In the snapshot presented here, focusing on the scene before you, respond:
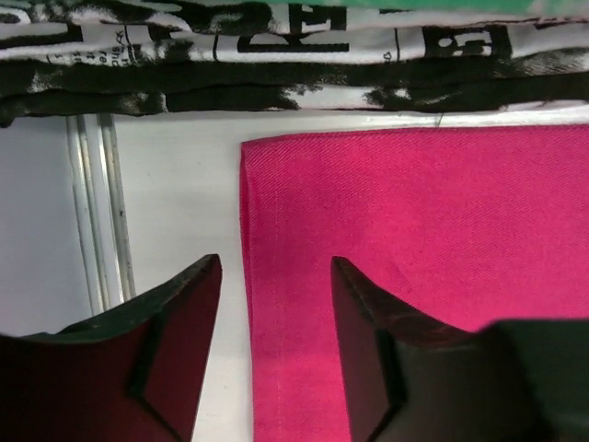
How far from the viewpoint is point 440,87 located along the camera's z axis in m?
0.14

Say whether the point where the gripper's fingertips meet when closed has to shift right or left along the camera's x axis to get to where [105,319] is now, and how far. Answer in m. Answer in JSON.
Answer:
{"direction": "left", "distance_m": 0.037}

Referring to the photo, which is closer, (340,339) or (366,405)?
(366,405)

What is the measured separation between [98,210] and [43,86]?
0.09 meters

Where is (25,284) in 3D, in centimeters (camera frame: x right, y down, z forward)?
(-14.7, 3.4, 20.0)

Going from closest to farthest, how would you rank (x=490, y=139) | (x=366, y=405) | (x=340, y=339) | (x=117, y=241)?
(x=366, y=405) < (x=340, y=339) < (x=490, y=139) < (x=117, y=241)

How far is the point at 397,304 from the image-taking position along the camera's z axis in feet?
0.31

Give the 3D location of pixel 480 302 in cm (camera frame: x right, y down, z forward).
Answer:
(10.0, 4.0, 18.5)

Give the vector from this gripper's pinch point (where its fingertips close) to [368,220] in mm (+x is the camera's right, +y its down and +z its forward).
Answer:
(47, -19, 36)

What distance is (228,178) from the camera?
0.633 feet

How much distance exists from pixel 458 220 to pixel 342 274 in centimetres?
8.8

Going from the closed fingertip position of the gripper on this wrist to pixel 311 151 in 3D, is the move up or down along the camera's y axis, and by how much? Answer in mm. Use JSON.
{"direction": "up", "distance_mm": 54}

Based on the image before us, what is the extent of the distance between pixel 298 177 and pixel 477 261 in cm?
10.0

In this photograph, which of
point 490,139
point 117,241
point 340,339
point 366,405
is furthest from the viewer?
point 117,241

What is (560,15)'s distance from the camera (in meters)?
0.11

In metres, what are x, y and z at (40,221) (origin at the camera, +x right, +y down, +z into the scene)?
(-0.145, -0.002, 0.209)

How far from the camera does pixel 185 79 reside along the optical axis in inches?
5.71

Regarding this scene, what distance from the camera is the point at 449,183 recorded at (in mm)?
175

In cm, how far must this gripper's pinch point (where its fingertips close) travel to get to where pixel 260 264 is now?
5.0

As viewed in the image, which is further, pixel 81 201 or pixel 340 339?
pixel 81 201

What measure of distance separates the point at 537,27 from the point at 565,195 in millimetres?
83

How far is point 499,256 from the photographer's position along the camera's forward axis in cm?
17.9

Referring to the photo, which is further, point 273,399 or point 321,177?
point 273,399

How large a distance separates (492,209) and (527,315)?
59mm

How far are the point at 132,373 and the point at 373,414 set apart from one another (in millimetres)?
52

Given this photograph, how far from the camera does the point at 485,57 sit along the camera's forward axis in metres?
0.13

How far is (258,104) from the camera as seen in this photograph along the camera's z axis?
152 millimetres
